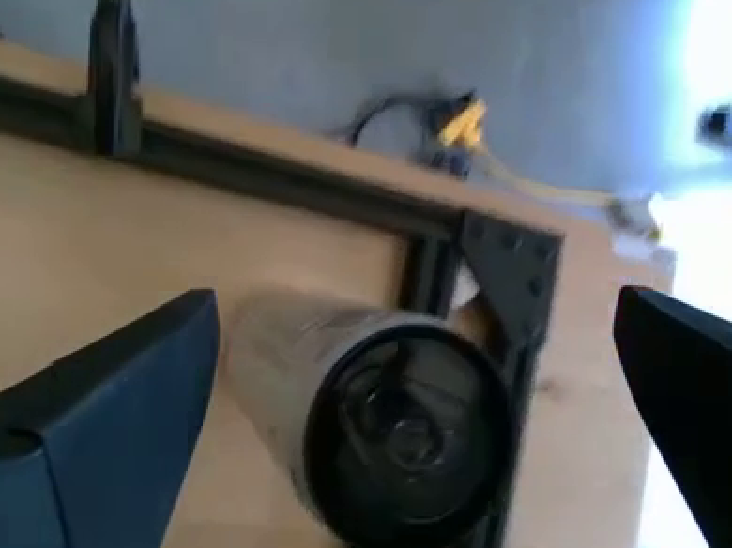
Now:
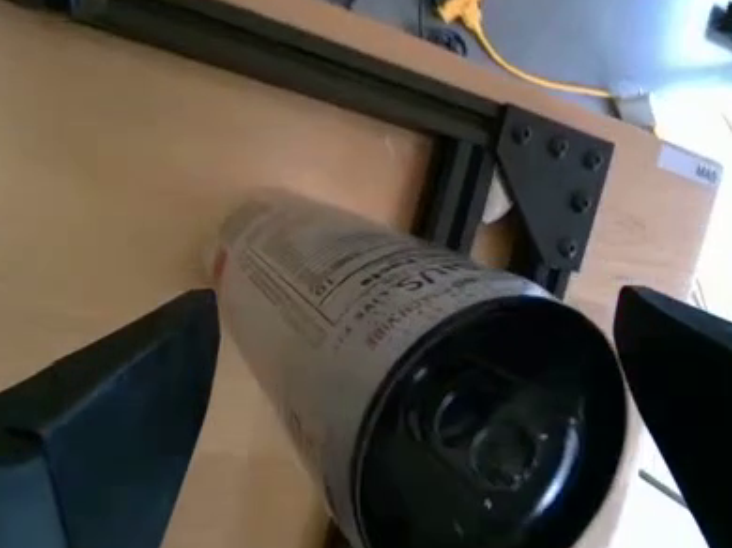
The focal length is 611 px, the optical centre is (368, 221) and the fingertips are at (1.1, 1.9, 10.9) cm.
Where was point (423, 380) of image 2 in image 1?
[357, 384]
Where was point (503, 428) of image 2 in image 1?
[416, 423]
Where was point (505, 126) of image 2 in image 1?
[465, 226]
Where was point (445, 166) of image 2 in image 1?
[418, 260]
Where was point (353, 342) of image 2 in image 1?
[306, 363]
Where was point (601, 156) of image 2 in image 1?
[552, 246]
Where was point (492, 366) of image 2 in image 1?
[409, 377]
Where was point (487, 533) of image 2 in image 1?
[411, 506]
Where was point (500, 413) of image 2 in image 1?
[413, 411]
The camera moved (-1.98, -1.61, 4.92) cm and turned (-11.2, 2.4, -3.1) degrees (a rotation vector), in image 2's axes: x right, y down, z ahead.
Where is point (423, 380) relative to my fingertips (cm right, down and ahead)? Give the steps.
Match in image 1: (357, 384)
Lens distortion: small
With the camera's turn undone = (357, 384) rotated by (11.2, -2.4, 3.1) degrees = (327, 260)
Parallax in y = 260 - 380 = -120 px
Pixels from centre = 260 - 221 = 39 px
Depth = (focal length * move down - pixels from centre * move ahead) / parallax = (611 * (-1.61) - 39 * 4.92) / (-120) = (-983.71 - 191.88) / (-120) = -1175.59 / (-120) = 9.8 cm
Right of the camera = (x - centre x) * depth / focal length = (423 - 368) * 9.8 / 611 = 0.9 cm
Down from the camera = (y - centre y) * depth / focal length = (380 - 221) * 9.8 / 611 = 2.6 cm
Offset = (right, down, depth) - fingertips = (0.9, 2.6, 9.8) - (1.1, 1.9, 10.9) = (-0.2, 0.7, -1.1) cm
Would the fingertips close on that exact spot? yes
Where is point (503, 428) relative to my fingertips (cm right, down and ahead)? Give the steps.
Match in image 1: (416, 423)
Lens distortion: small
With the camera's turn undone = (416, 423) rotated by (11.2, -2.4, 3.1) degrees = (381, 298)
Parallax in y = 298 - 428 = -130 px
Pixels from centre = 298 - 221 = 77 px
Depth = (focal length * move down - pixels from centre * move ahead) / parallax = (611 * (-1.61) - 77 * 4.92) / (-130) = (-983.71 - 378.84) / (-130) = -1362.55 / (-130) = 10.5 cm
Right of the camera = (x - centre x) * depth / focal length = (503 - 368) * 10.5 / 611 = 2.3 cm
Down from the camera = (y - centre y) * depth / focal length = (428 - 221) * 10.5 / 611 = 3.6 cm
Offset = (right, down, depth) - fingertips = (2.3, 3.6, 10.5) - (1.1, 1.9, 10.9) = (1.2, 1.7, -0.4) cm
Would the fingertips close on that exact spot? maybe
